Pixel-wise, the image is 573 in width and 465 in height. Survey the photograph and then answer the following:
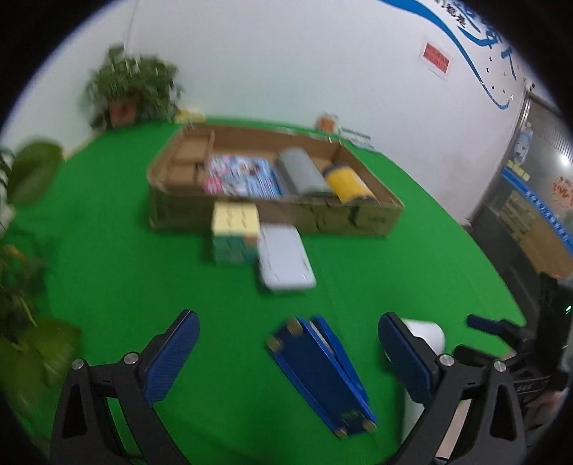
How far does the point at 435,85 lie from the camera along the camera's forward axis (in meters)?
0.825

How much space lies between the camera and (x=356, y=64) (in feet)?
2.490

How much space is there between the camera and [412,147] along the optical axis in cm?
115.2

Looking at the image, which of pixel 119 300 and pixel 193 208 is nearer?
pixel 119 300

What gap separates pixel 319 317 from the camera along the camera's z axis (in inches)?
9.26

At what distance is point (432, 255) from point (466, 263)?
14.9 cm

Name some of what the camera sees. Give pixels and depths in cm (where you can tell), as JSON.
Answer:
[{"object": "grey cylinder", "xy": [303, 174], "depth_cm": 35.0}, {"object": "pale flat case", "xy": [284, 263], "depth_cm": 27.3}, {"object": "colourful printed book", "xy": [240, 176], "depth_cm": 37.3}, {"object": "dryer", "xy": [425, 332]}, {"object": "blue case", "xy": [320, 372], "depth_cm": 18.3}, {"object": "cardboard box", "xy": [322, 218], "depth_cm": 33.4}]

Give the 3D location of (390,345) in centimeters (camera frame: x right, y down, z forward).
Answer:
(5.0, 4.7, 9.0)

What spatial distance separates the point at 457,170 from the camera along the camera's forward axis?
132.9 cm

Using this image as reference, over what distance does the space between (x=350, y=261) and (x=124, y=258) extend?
0.345 meters

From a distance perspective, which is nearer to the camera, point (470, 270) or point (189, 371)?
point (189, 371)

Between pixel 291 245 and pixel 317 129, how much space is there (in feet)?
3.086

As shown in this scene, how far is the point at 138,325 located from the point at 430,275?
48.4cm

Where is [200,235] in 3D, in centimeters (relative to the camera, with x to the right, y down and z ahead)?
(-12.8, -1.7, 30.7)

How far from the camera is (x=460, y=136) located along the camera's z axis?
109.6 cm

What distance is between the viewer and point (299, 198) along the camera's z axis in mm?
303

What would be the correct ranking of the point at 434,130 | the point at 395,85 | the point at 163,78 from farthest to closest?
the point at 434,130 > the point at 395,85 > the point at 163,78

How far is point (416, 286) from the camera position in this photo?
33.5 centimetres
